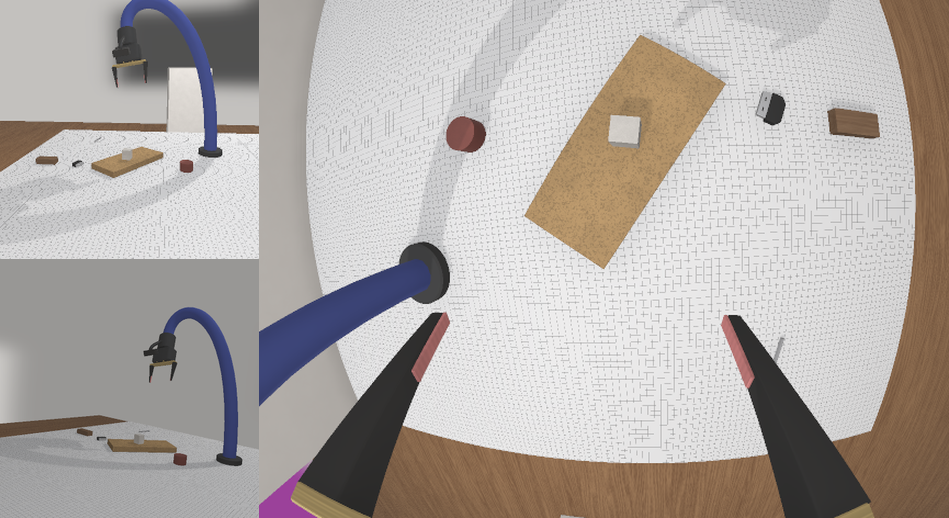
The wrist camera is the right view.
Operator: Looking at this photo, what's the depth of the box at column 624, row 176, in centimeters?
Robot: I'd estimate 33.8 cm.
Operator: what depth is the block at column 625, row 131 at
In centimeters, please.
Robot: 29.5 cm.
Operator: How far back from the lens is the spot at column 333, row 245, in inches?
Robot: Somewhere near 18.0 in.
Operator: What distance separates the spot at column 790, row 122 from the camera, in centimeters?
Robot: The camera is 31.3 cm from the spot at column 790, row 122.
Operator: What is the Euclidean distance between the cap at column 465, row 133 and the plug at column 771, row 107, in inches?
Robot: I get 14.2 in.
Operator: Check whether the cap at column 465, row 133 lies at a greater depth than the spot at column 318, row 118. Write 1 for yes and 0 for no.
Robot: 0
